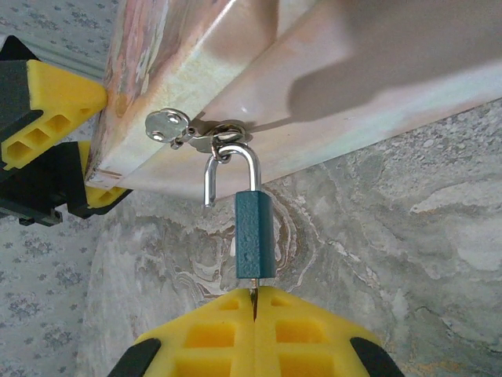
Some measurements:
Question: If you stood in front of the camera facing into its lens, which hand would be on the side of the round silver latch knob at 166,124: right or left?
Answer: right

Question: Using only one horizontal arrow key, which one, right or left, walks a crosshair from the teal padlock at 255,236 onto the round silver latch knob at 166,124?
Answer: left

